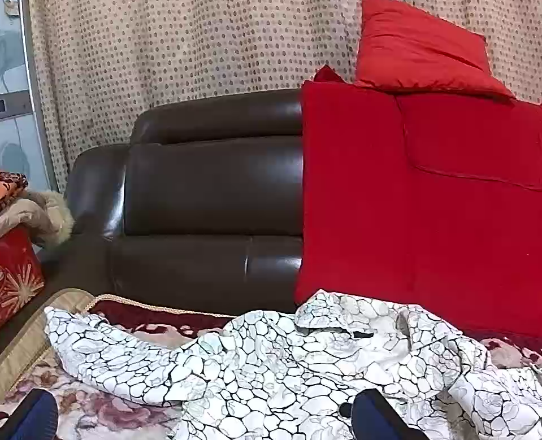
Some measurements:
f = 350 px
Does the red blanket at column 458, row 220 appear deeper in the image than the dark leather sofa at column 204, row 197?
Nope.

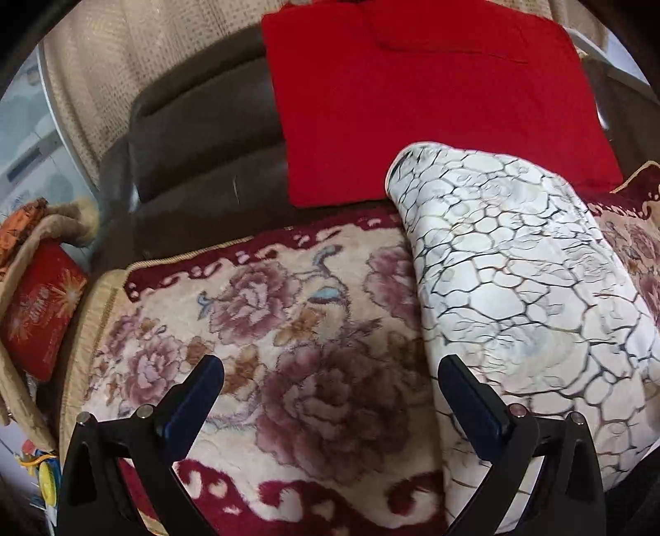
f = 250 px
Does the floral blanket at column 288, row 330 appear deeper in the image than the white garment at column 515, row 288?
Yep.

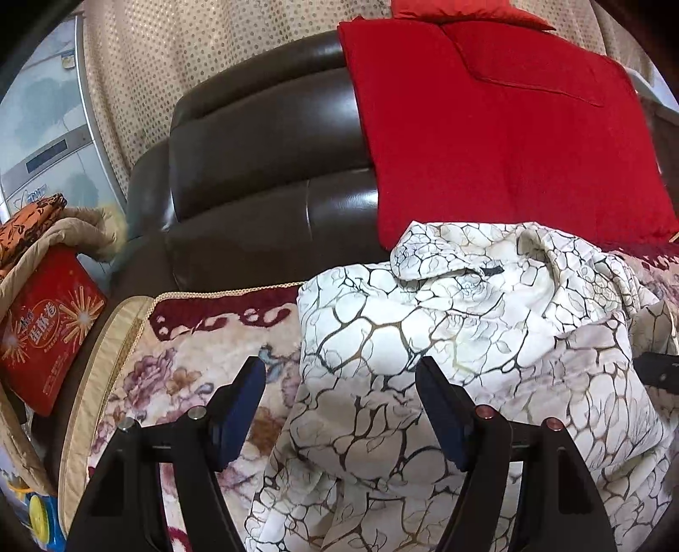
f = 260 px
Does the floral sofa blanket at column 183, row 374 appear deeper in the image than the spot at pixel column 356, row 199?
Nope.

